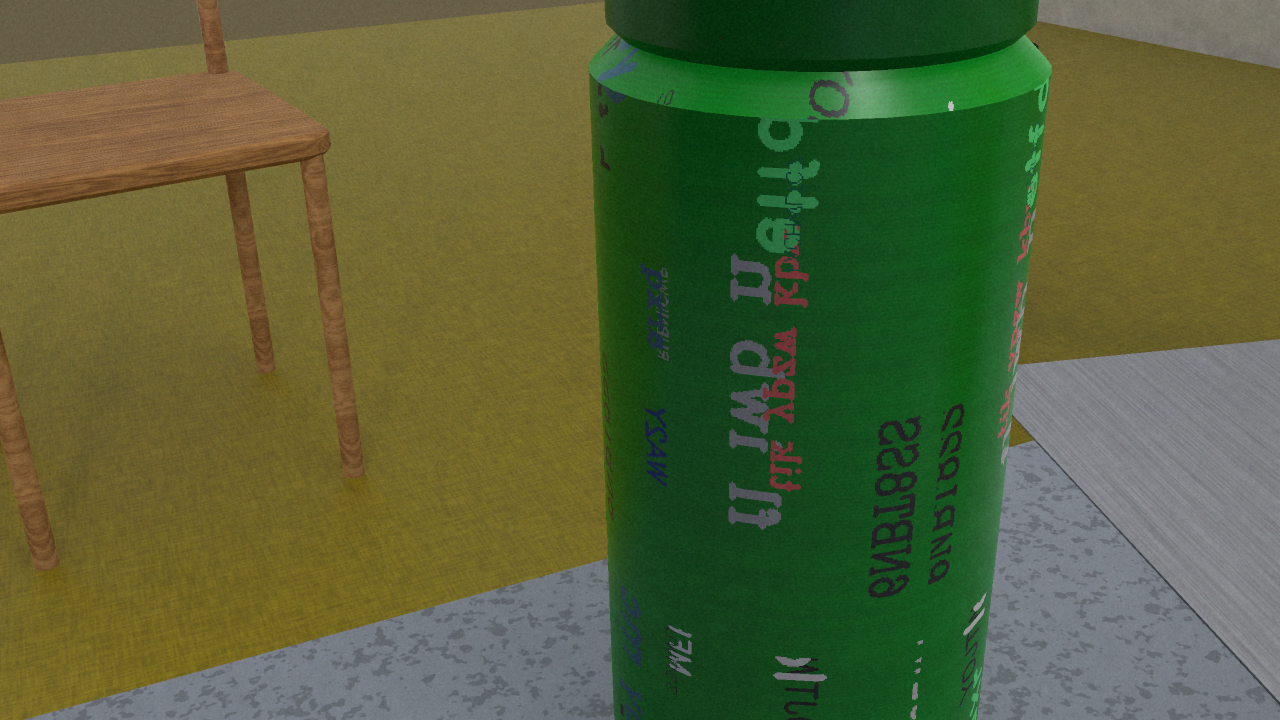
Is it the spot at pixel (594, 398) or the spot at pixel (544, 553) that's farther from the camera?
The spot at pixel (594, 398)
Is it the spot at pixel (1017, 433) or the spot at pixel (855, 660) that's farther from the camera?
The spot at pixel (1017, 433)
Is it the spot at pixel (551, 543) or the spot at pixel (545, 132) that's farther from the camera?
The spot at pixel (545, 132)
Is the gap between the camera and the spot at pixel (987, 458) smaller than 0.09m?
Nope
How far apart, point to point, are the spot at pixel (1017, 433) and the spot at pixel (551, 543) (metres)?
~0.67m
